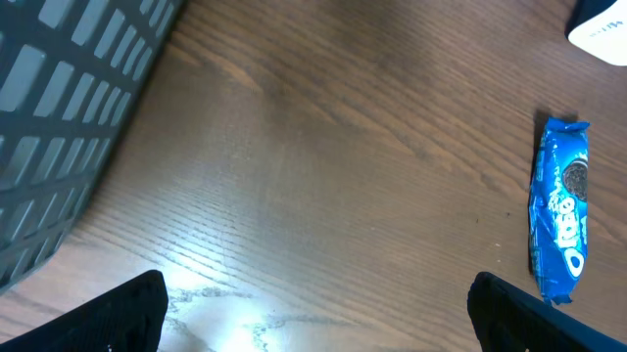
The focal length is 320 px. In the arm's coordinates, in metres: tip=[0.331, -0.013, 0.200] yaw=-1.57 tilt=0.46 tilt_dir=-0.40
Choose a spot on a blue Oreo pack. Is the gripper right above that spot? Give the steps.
Blue Oreo pack: pixel (558, 197)
Spot straight below the gripper: (271, 205)
Gap right in the image ≈ 0.296 m
Gap up in the image ≈ 0.008 m
Image right, in the arm's axes = (cos(yaw), sin(yaw)) = (cos(-1.57), sin(-1.57)) = (0.001, -1.000)
Image up, in the arm's axes = (-sin(yaw), cos(yaw)) = (1.000, 0.001)
Move = gap right × image right + gap up × image up = 0.296 × (0.001, -1.000) + 0.008 × (1.000, 0.001) = (0.008, -0.296) m
New position = tip + move = (0.331, -0.013) + (0.008, -0.296) = (0.339, -0.309) m
Length of the move = √(0.008² + (-0.296)²) = 0.296 m
Lined up (within 0.02 m)? 0.296 ≥ 0.02, so no
